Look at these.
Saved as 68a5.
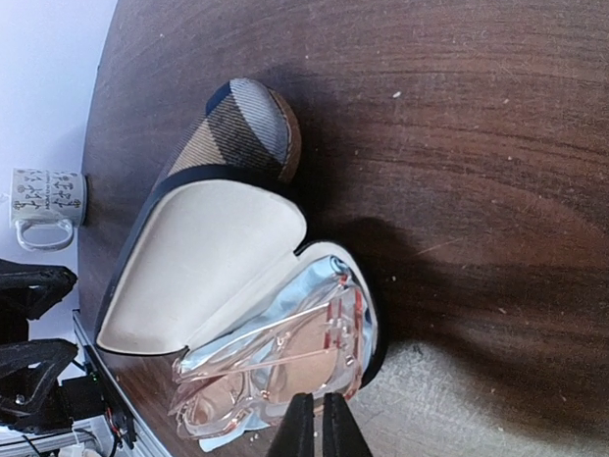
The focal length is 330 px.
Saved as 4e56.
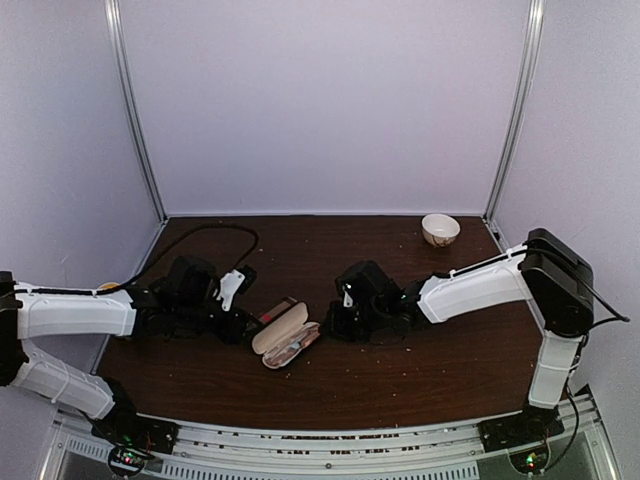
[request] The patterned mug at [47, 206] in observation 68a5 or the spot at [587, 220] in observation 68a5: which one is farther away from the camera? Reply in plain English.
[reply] It's the patterned mug at [47, 206] in observation 68a5.
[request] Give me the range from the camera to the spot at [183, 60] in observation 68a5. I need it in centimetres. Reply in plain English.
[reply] 23.0 cm, roughly.
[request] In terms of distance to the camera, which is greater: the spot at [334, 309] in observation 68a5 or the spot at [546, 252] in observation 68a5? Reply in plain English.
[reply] The spot at [334, 309] in observation 68a5 is the more distant one.
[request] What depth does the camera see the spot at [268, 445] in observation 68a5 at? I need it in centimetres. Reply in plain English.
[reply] The spot at [268, 445] in observation 68a5 sits about 17.0 cm away.
